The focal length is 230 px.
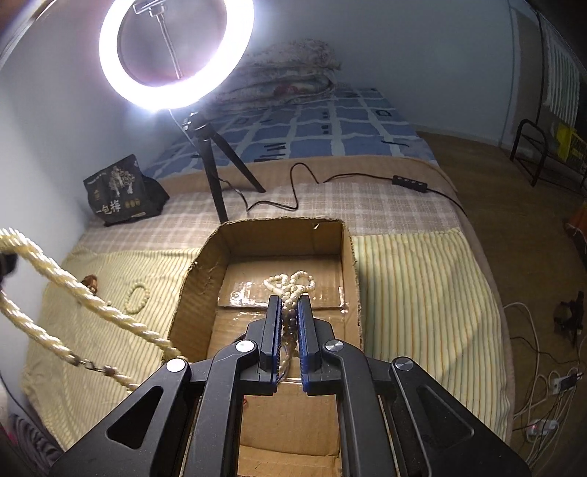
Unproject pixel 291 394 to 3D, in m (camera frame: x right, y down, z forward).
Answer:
(0.003, 0.147, 0.186)

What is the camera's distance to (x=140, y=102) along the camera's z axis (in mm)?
250

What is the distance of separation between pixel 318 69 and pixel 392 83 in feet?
2.25

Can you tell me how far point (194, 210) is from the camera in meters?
0.43

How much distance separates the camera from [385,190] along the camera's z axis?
0.37 metres

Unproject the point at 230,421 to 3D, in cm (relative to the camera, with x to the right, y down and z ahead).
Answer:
(-1.6, 4.7, 4.5)

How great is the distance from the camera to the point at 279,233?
27.8cm

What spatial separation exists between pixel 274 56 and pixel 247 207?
786 millimetres

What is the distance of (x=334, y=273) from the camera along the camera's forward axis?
0.885 ft

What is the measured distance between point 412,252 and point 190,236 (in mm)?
356

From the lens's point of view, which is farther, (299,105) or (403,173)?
(299,105)

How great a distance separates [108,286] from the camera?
12.91 inches

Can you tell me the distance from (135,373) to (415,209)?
19.23 inches

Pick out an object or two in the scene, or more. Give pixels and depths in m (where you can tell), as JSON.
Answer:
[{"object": "long pearl necklace", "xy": [66, 312]}, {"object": "cardboard box", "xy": [206, 271], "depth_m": 0.261}, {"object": "striped cloth", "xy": [421, 293], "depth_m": 0.230}]

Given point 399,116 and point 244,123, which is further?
point 244,123

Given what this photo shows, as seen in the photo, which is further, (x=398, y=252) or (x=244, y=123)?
(x=244, y=123)

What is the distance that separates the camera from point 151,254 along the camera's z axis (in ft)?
1.17

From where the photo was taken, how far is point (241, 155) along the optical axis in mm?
599
